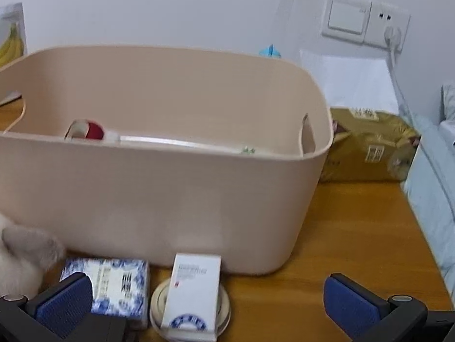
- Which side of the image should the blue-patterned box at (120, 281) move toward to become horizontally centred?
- Right
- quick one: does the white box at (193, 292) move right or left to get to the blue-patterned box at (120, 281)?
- Left
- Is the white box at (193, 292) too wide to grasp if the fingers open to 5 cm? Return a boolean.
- False
